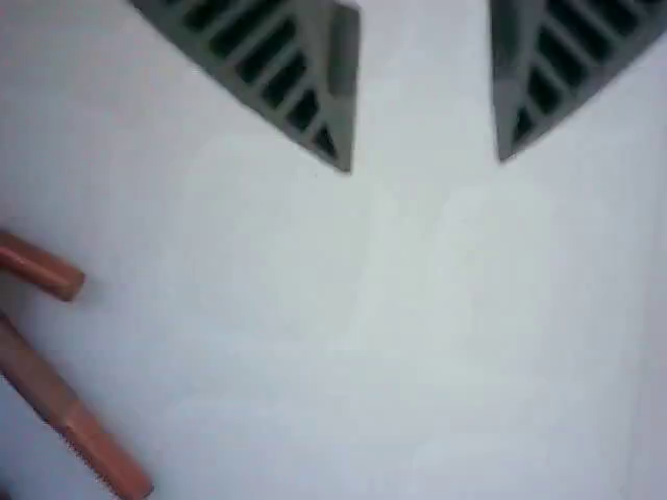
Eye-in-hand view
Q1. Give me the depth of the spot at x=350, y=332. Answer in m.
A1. 0.262 metres.

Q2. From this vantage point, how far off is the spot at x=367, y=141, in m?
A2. 0.257 metres.

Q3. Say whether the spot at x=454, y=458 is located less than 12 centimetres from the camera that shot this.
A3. Nope.

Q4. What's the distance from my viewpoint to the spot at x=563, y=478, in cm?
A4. 25.8 centimetres.

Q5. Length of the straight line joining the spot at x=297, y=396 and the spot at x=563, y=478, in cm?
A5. 15.1 centimetres.

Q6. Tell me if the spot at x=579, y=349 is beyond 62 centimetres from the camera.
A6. Nope.

